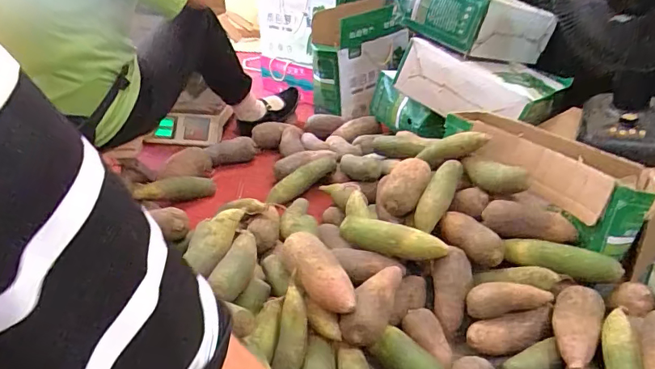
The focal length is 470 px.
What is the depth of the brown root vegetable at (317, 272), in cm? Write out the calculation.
Edges: (290, 235), (349, 312)
Real size ≈ 16.4 cm
Apparent size = √((349 − 290)² + (312 − 235)²) = 97 px
Distance from the camera = focal length × real size / apparent size = 470 × 16.4 / 97 = 79.5 cm
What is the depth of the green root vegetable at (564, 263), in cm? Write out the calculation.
Edges: (504, 244), (623, 276)
Real size ≈ 22.0 cm
Apparent size = √((623 − 504)² + (276 − 244)²) = 123 px
Distance from the camera = focal length × real size / apparent size = 470 × 22.0 / 123 = 84.1 cm
